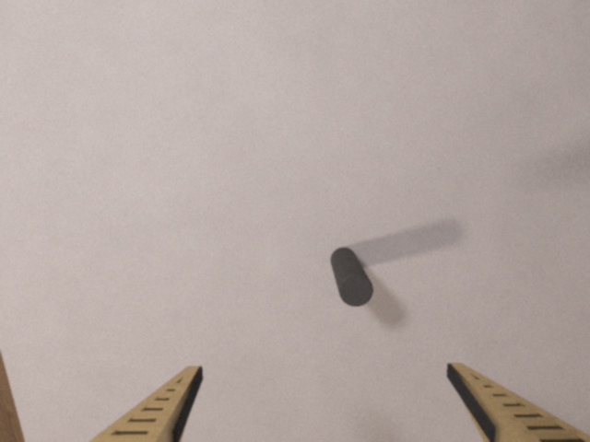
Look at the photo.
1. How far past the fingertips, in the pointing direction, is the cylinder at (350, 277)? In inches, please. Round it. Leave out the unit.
4
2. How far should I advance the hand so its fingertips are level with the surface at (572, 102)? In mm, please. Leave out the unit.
181
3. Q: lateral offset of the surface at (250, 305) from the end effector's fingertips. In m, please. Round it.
left: 0.05
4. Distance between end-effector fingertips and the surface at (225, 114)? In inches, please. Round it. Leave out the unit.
9
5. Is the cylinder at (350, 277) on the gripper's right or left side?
right
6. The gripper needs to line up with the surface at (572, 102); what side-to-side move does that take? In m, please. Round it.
right: 0.20
